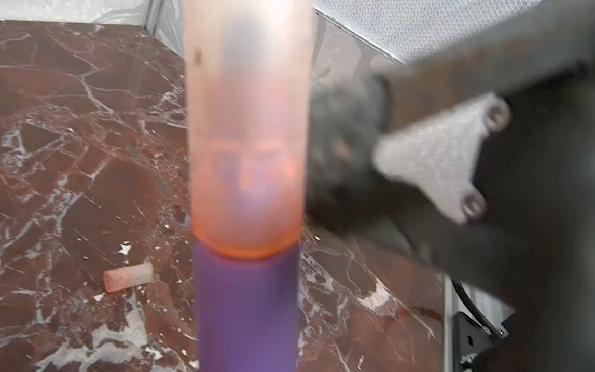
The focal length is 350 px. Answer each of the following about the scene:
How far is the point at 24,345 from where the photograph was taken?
0.199 meters

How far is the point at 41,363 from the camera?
19.8cm

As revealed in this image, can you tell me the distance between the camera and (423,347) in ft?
1.346

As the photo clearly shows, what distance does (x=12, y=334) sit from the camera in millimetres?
200

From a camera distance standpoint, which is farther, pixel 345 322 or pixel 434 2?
pixel 434 2

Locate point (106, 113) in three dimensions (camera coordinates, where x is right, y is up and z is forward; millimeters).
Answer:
(-246, 87, 414)

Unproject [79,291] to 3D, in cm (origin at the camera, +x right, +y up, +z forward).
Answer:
(-16.5, -7.5, 24.2)

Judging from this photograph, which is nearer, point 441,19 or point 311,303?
point 311,303

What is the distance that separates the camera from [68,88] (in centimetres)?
41.0

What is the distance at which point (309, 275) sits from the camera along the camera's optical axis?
1.299 ft

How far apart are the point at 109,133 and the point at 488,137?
40.6cm

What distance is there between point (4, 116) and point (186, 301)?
10.38 inches

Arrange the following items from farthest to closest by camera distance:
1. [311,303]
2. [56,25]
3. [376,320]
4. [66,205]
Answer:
[56,25] > [376,320] > [311,303] > [66,205]

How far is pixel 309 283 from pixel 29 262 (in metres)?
0.265

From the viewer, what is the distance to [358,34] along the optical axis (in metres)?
0.558

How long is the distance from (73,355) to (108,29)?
0.570m

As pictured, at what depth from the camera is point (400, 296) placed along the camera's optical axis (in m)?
0.459

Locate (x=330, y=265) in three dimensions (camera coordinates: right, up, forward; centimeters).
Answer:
(3.5, -8.9, 42.8)

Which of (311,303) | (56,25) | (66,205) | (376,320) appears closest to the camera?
(66,205)

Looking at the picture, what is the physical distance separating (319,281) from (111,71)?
0.412m

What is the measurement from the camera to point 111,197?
32.2cm

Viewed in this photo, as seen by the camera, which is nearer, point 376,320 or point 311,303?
point 311,303

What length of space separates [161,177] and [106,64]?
0.245m
